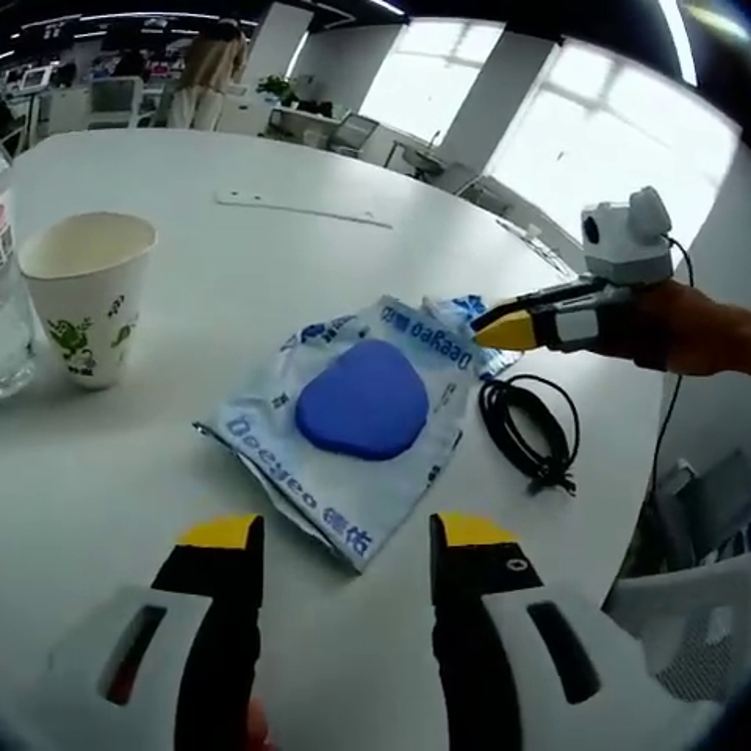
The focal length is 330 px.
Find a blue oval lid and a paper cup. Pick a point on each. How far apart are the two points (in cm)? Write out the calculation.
Blue oval lid: at (362, 404), depth ~ 19.9 cm
Paper cup: at (88, 294), depth ~ 10.3 cm
Difference in the image plane ~ 12.7 cm
Depth difference = 19.9 - 10.3 = 9.6 cm
Distance = sqrt(difference in the image plane**2 + depth difference**2) = sqrt(12.7**2 + 9.6**2) = 15.9 cm
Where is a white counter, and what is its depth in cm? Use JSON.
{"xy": [72, 485], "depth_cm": 10.8}
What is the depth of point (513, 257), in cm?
78.6
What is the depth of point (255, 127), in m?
2.282
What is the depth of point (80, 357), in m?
0.124
